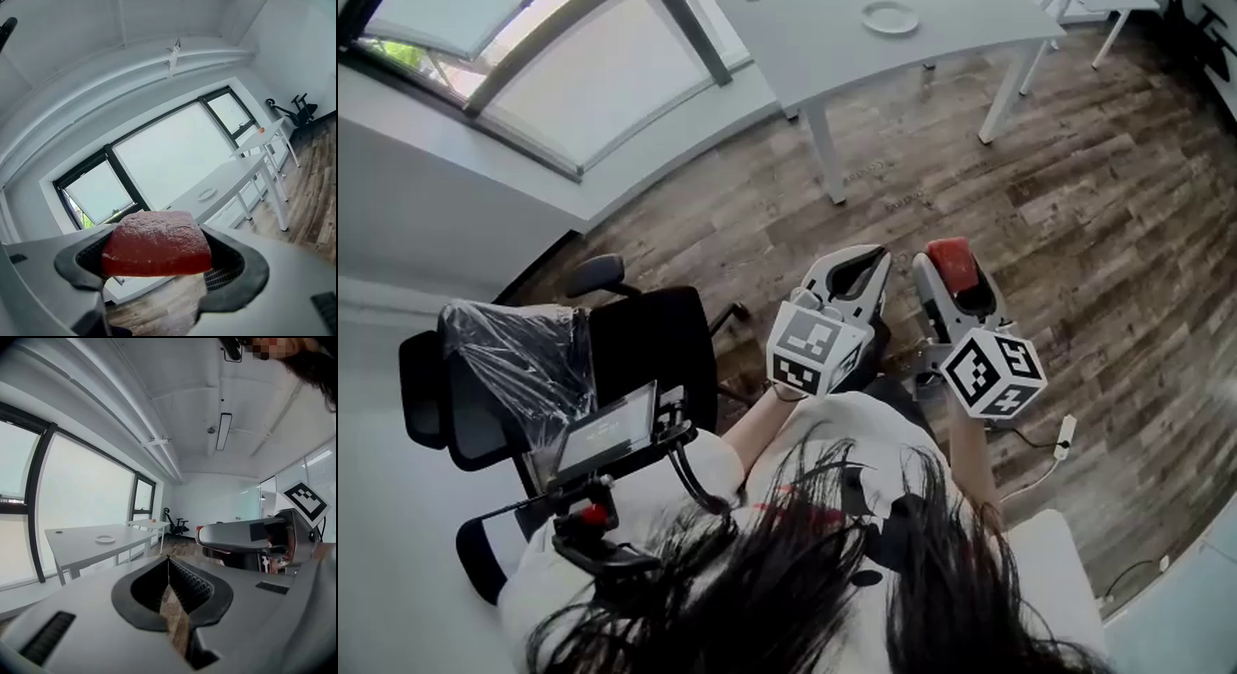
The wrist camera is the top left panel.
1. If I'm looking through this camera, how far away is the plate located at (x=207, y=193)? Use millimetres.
795mm
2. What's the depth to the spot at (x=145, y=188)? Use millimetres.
1484mm
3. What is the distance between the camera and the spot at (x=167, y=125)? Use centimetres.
167.7cm
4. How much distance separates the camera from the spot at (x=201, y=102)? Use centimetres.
181.5cm
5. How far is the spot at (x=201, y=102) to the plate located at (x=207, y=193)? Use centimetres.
167.0cm
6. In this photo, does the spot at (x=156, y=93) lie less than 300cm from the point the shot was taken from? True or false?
true
